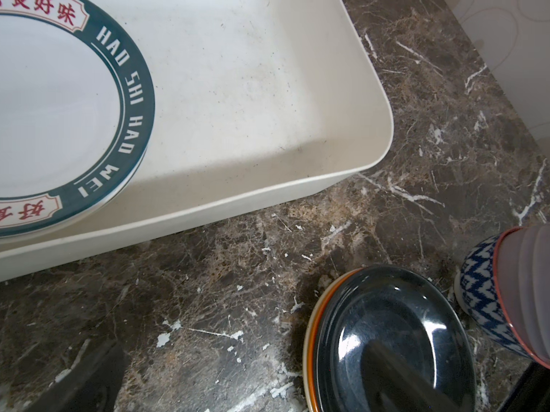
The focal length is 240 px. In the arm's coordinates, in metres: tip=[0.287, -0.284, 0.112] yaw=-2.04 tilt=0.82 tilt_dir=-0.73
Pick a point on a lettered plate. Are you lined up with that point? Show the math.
Lettered plate: pixel (25, 100)
Where the gripper would land, going straight down: (202, 330)
Gap right in the image ≈ -0.134 m
Gap up in the image ≈ 0.144 m
Image right, in the arm's axes = (cos(yaw), sin(yaw)) = (cos(-2.04), sin(-2.04)) = (-0.452, -0.892)
Image up, in the arm's axes = (-sin(yaw), cos(yaw)) = (0.892, -0.452)
Move = gap right × image right + gap up × image up = -0.134 × (-0.452, -0.892) + 0.144 × (0.892, -0.452) = (0.189, 0.054) m
Target = tip + move = (0.287, -0.284) + (0.189, 0.054) = (0.476, -0.230) m
Distance to move = √(0.189² + 0.054²) = 0.197 m
Lined up (within 0.02 m)? 0.197 ≥ 0.02, so no
